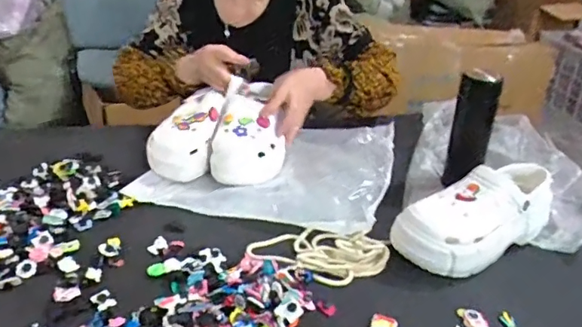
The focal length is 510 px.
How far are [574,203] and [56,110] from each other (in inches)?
84.66

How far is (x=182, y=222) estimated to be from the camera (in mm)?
745

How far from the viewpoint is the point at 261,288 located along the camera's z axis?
0.623m

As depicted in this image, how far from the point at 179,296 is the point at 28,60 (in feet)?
6.827

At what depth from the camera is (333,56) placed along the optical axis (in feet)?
3.583

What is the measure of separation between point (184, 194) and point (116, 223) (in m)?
0.118

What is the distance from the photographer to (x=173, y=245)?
705 mm

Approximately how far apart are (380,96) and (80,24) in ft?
6.185

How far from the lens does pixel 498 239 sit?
682 mm

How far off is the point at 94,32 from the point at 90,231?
194.8 centimetres

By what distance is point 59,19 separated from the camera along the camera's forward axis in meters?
2.487

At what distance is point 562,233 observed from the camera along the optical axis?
74.7cm

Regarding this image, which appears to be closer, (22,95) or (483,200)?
(483,200)

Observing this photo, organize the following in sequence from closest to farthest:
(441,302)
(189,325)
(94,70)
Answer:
(189,325)
(441,302)
(94,70)

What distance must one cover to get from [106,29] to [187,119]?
1774 millimetres

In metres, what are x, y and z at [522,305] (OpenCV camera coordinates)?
(0.336, 0.206, 0.744)

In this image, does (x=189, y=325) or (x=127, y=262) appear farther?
(x=127, y=262)

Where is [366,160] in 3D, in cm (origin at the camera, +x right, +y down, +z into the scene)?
(11.9, -0.5, 81.0)

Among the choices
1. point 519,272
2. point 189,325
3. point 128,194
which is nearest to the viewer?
point 189,325

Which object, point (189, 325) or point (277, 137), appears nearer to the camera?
point (189, 325)

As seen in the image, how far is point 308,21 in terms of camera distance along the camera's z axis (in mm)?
1103

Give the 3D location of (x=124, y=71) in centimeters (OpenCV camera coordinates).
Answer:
(-35.3, -19.4, 108.4)

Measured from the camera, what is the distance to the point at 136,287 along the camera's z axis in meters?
0.635
